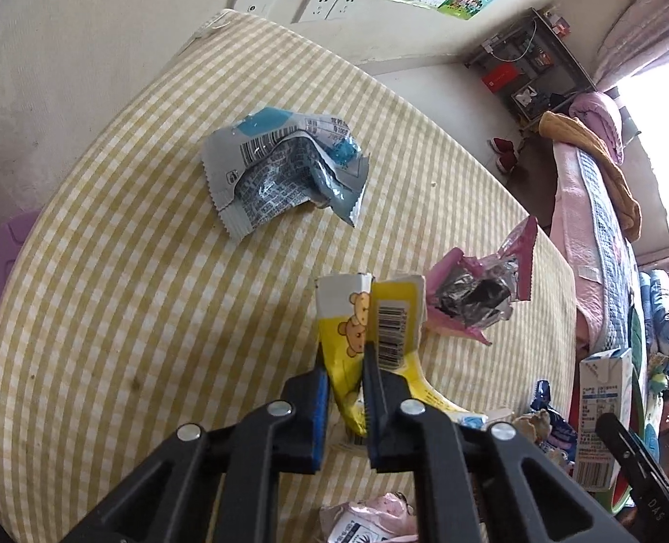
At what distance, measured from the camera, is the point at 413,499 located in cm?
14.7

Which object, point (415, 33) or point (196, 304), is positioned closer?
point (196, 304)

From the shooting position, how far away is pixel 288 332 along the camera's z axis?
14.4cm

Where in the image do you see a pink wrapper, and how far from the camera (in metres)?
[480,288], 0.149 metres

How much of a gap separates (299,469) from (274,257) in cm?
10.8

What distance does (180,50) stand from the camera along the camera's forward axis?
0.164 metres

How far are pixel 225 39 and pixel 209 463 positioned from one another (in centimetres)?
26.3

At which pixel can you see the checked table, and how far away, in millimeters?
(123, 283), 111 millimeters

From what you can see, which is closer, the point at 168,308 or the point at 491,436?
the point at 491,436

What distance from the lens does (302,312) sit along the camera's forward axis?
150 millimetres

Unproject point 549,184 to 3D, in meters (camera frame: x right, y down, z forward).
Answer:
(0.831, -0.346, 0.902)

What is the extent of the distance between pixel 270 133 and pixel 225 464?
135 mm

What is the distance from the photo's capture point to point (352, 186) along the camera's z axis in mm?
150

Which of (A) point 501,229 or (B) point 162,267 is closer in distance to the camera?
(B) point 162,267

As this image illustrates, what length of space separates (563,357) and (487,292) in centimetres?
26.6

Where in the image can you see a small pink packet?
[369,534]

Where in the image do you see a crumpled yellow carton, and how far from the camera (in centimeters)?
(374,331), 11.4 centimeters

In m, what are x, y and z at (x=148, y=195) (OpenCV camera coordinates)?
(-0.094, -0.038, 0.125)

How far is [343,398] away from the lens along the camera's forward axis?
0.097 meters

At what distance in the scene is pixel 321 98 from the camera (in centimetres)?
19.6

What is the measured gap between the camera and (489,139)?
1.339 metres
